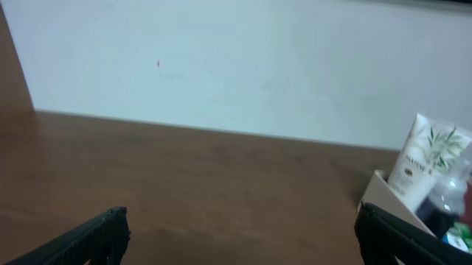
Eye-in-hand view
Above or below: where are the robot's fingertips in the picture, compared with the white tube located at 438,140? below
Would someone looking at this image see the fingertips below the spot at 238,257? no
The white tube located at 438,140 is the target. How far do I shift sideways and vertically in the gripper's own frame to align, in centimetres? right 26.7 and down 7.7
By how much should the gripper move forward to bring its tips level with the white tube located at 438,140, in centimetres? 20.9
